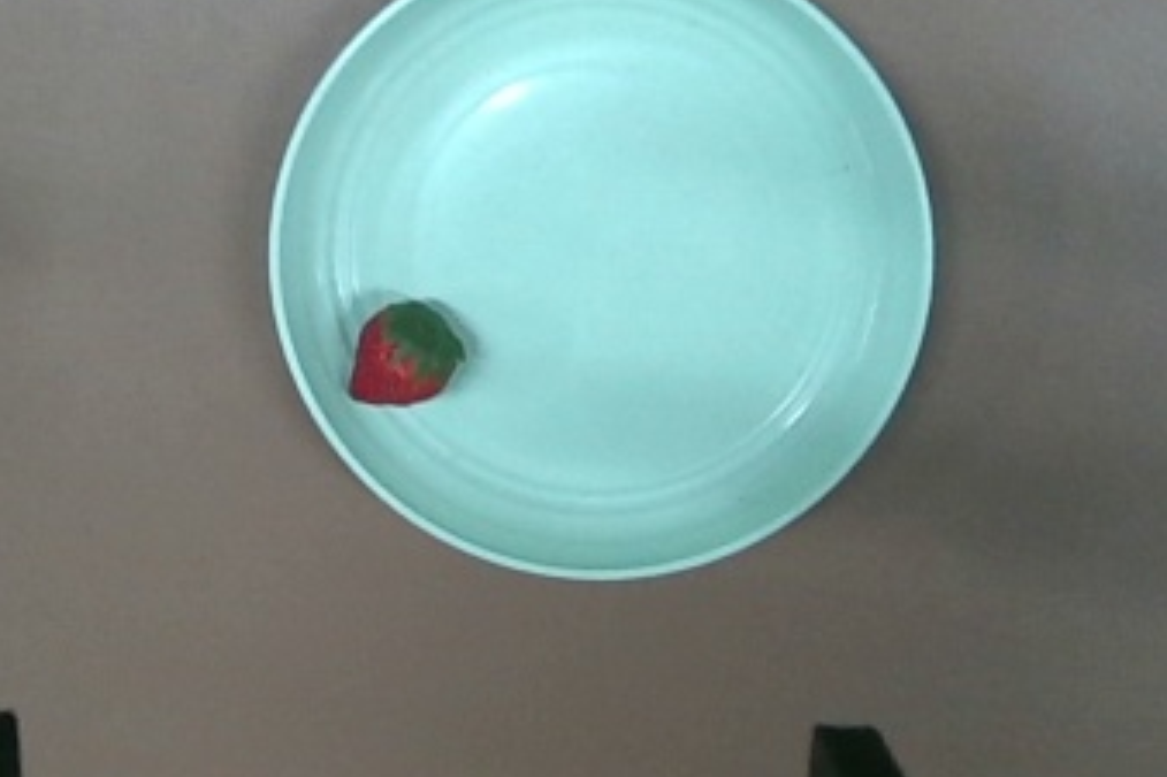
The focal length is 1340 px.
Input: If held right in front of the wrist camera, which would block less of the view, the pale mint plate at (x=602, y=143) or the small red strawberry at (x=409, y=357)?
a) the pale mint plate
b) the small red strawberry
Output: b) the small red strawberry
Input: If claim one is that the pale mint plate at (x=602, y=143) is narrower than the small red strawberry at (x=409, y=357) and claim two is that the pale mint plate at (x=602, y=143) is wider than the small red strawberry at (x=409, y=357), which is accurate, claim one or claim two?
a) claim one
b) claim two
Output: b) claim two
